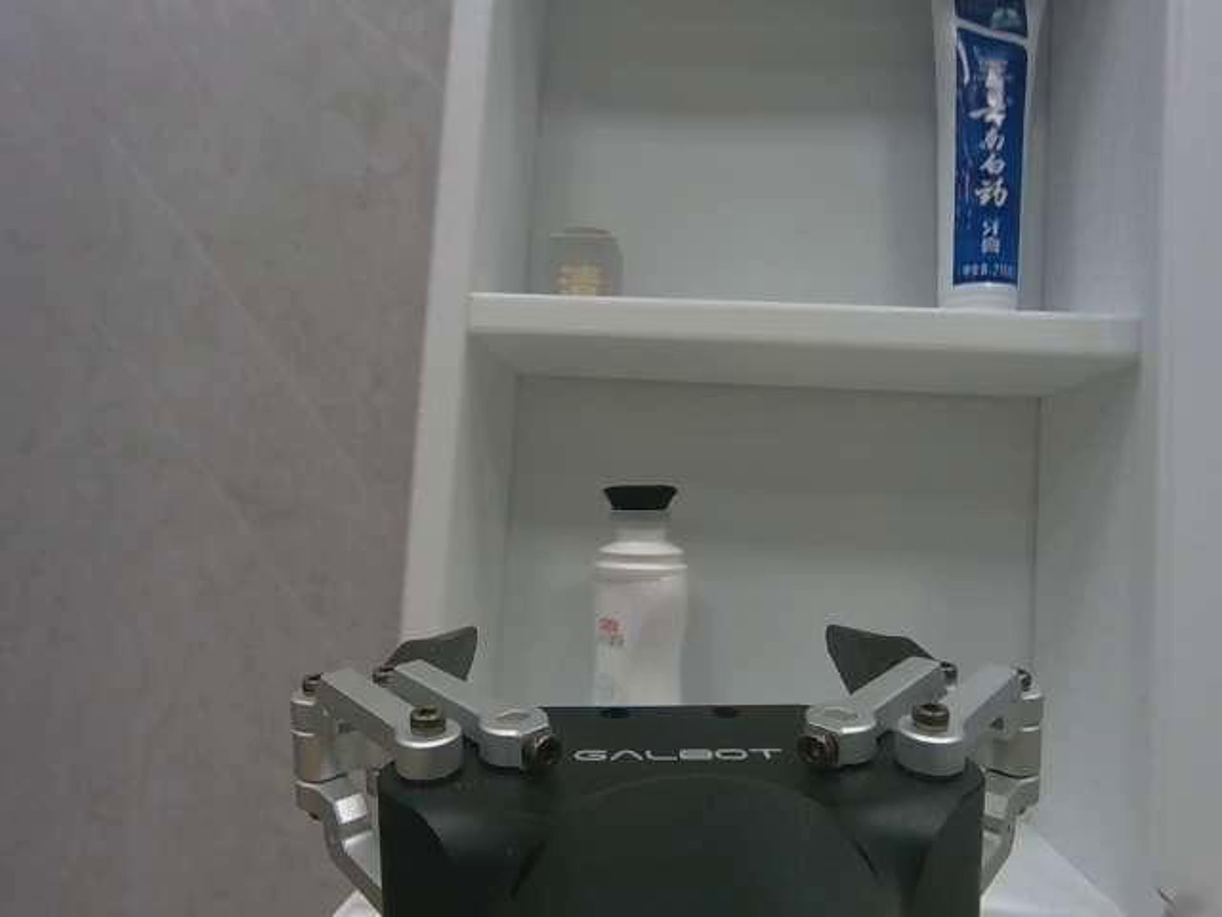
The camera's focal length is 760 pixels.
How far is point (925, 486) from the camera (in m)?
0.380
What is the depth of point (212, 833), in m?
0.411
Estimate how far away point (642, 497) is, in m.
0.333
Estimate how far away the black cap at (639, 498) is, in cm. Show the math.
True size ~ 2.9 cm
Edges: (608, 498), (673, 498)
Size in the image = 673 - 608 = 65 px
Distance = focal length * true size / size in the image = 760 * 2.9 / 65 = 33.9 cm
